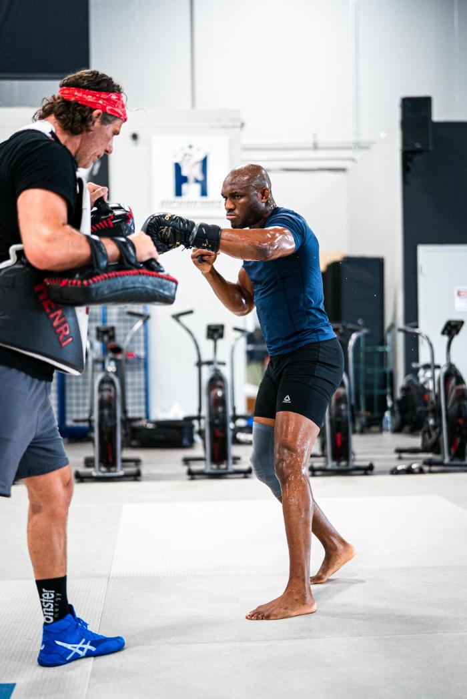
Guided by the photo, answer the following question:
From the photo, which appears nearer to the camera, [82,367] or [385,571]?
[82,367]

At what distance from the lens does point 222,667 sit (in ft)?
7.77

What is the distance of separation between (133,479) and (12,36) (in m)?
4.70

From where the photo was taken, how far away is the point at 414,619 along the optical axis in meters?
2.80

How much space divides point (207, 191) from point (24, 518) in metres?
5.87

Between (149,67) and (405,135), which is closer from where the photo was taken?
(405,135)

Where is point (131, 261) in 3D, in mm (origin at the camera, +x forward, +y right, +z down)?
(2213, -285, -246)

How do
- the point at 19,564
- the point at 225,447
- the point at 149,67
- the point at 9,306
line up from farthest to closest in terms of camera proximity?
the point at 149,67 > the point at 225,447 > the point at 19,564 > the point at 9,306

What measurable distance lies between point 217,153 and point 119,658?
26.4 feet

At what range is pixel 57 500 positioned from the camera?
241cm

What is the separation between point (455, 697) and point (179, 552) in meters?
1.95

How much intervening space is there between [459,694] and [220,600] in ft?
3.75

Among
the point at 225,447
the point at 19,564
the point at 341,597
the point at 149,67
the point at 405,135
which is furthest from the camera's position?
the point at 149,67

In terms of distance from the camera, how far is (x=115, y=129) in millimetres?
2385

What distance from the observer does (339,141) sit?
13.1 meters

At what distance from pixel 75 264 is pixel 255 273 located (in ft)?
3.78

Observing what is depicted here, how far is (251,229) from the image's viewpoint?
9.41 feet

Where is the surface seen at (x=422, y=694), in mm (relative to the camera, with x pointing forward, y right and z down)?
(2148, 515, 941)

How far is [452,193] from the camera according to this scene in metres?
9.95

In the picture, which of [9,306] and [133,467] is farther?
[133,467]

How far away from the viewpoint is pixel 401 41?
41.9 feet

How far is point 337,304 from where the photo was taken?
11391mm

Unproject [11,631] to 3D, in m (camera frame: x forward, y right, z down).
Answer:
(2.73, -0.77, 0.98)
